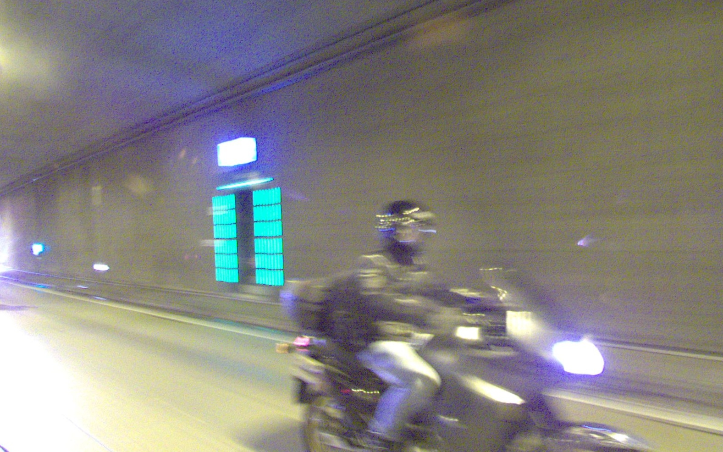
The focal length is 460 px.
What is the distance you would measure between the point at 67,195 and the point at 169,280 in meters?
10.1

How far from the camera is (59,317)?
9.61 m

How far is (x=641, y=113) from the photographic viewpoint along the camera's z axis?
5.44 m

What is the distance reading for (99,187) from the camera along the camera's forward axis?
1760cm

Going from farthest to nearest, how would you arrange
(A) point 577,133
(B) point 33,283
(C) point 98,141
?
(B) point 33,283, (C) point 98,141, (A) point 577,133

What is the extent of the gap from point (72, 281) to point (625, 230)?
19528mm

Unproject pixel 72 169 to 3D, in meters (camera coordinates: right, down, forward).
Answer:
(-12.15, -2.28, 19.70)

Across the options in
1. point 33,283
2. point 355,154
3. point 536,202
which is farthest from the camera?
point 33,283

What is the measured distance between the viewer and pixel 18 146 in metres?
18.0

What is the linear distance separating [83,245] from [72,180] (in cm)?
284

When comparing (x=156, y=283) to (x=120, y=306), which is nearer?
(x=120, y=306)

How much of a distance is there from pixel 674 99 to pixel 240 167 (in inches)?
344

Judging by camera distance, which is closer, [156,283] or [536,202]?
[536,202]

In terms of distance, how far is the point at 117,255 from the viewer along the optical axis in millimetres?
16493

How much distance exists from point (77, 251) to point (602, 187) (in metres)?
20.6

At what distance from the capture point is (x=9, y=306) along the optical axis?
38.7ft

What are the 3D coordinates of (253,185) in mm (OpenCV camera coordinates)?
(-2598, -941, 11163)

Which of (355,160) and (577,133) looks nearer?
(577,133)

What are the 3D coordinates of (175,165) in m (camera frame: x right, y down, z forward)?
(-5.32, -1.67, 13.32)

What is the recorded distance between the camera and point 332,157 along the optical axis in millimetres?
8948

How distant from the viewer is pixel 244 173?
10941 millimetres

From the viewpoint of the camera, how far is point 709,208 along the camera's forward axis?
495 cm

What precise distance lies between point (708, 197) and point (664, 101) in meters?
1.17
